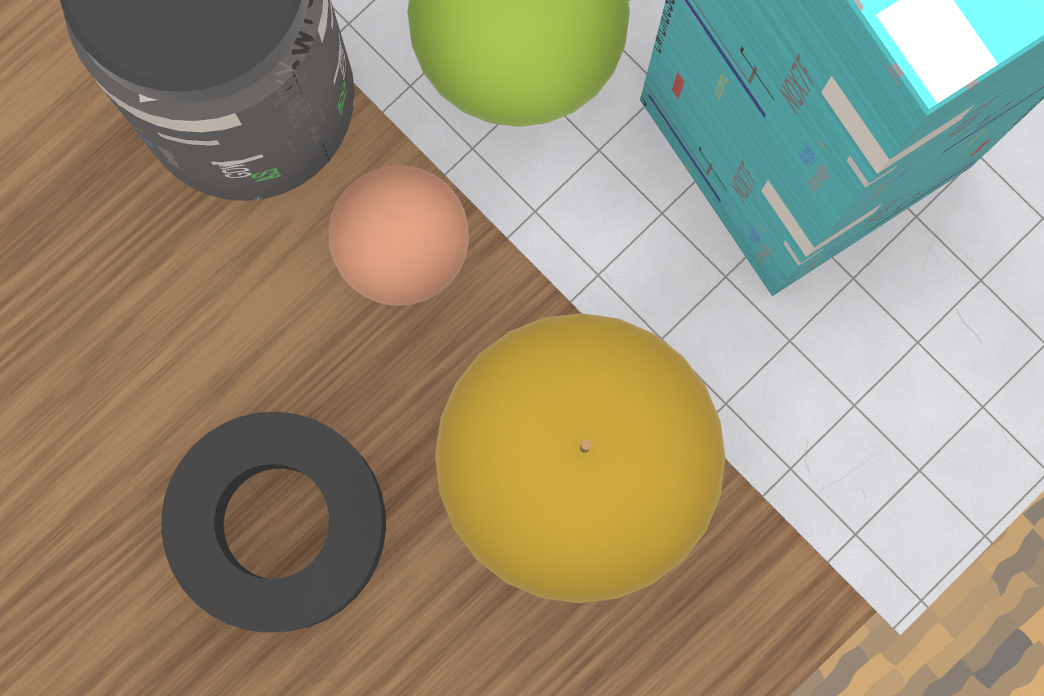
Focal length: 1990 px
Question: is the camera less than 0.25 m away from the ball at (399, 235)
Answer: No.

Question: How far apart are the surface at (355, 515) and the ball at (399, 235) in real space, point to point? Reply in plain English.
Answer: About 0.079 m apart.

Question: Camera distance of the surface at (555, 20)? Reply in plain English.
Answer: Looks like 0.536 m.

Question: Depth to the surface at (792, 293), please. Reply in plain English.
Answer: Depth: 0.583 m.

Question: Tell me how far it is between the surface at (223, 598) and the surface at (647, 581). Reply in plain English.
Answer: About 0.119 m apart.

